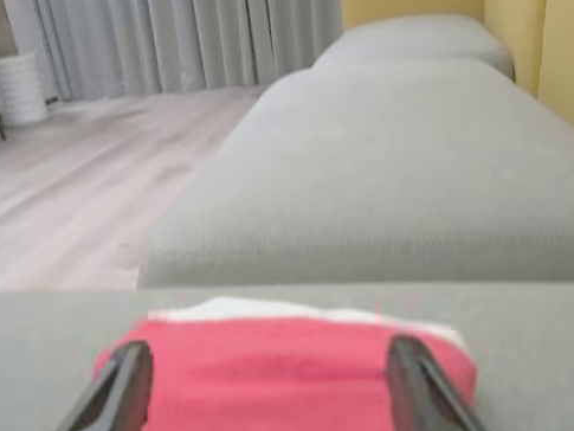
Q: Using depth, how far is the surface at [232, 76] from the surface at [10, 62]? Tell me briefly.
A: Somewhere around 127cm.
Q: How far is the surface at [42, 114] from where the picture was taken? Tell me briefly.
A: Maybe 333cm.
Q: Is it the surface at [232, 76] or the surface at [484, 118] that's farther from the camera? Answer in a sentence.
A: The surface at [232, 76] is more distant.
